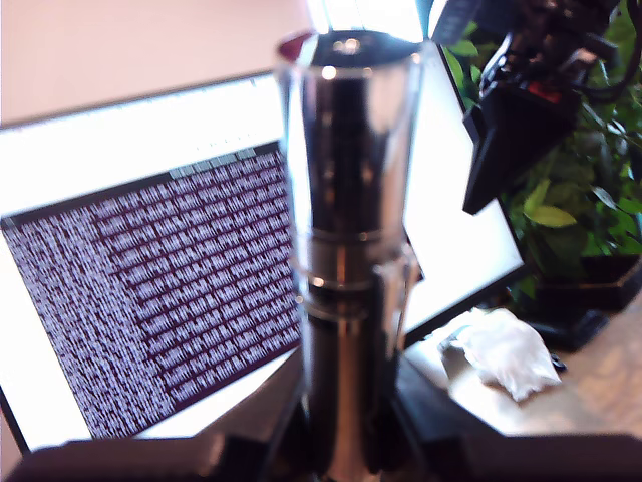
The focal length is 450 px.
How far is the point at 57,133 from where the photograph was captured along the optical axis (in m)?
0.391

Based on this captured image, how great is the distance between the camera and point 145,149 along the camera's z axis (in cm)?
41.7

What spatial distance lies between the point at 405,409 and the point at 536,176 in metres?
0.641

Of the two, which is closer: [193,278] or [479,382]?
[193,278]

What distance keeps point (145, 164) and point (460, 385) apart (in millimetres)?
464

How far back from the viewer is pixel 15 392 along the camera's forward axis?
0.343 metres

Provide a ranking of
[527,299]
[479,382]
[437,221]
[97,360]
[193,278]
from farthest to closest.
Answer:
[527,299]
[479,382]
[437,221]
[193,278]
[97,360]

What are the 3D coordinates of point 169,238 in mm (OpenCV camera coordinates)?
(-148, -11, 410)

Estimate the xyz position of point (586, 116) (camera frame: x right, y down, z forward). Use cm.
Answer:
(35.8, -18.9, 64.6)

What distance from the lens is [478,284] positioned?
1.801ft

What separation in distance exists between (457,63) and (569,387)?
507 mm

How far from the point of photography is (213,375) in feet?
1.329

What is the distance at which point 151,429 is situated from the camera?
378mm

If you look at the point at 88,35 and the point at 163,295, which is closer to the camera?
the point at 163,295

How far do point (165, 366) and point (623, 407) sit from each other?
1.454 feet

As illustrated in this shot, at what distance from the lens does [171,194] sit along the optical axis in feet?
1.373

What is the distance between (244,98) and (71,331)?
0.886 feet

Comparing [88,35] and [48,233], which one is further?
[88,35]

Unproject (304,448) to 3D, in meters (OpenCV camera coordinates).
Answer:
(-0.006, 0.044, 0.101)

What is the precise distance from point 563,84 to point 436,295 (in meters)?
0.276

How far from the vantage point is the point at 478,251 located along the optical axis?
1.822ft

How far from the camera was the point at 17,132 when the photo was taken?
1.245 ft

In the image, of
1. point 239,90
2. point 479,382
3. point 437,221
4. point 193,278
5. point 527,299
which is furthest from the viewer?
point 527,299
